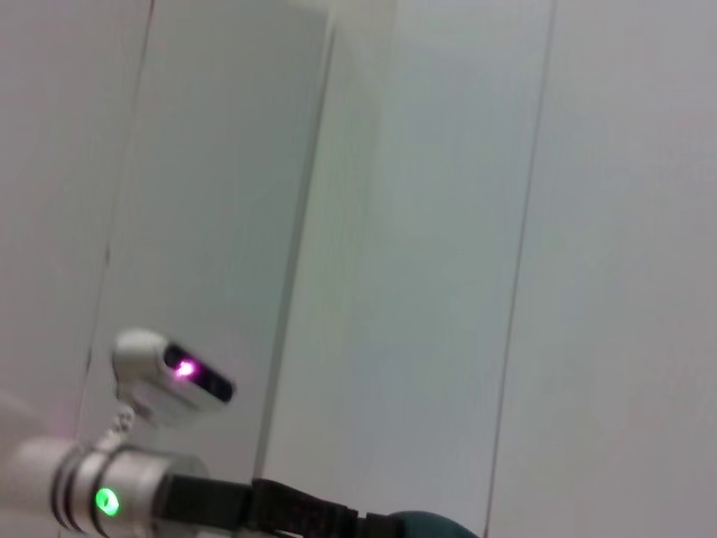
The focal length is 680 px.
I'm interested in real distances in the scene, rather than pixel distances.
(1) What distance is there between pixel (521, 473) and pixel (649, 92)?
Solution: 35.9 cm
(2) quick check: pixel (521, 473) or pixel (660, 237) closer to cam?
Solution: pixel (660, 237)
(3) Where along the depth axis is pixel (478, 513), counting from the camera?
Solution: 70.6 cm
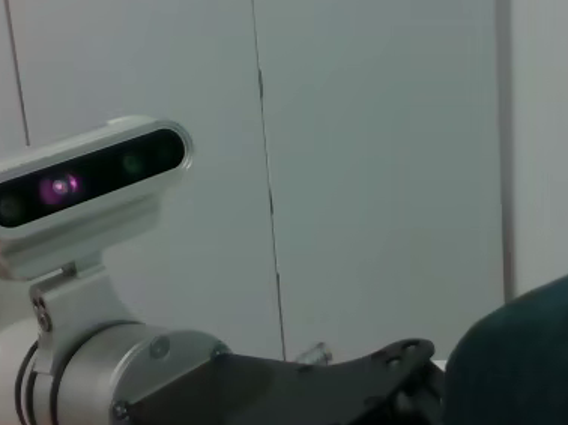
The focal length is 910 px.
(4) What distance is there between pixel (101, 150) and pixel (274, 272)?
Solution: 95.5 cm
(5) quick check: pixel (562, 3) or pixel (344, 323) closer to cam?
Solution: pixel (562, 3)
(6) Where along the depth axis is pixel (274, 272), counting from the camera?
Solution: 129.0 cm
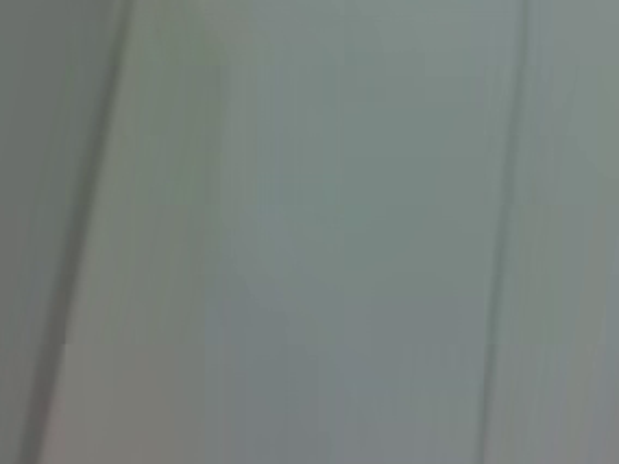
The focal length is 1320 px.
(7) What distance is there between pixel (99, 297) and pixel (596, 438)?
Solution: 64.3 cm
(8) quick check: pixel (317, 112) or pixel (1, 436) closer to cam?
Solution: pixel (317, 112)
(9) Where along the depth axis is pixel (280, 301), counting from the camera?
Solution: 88.1 cm
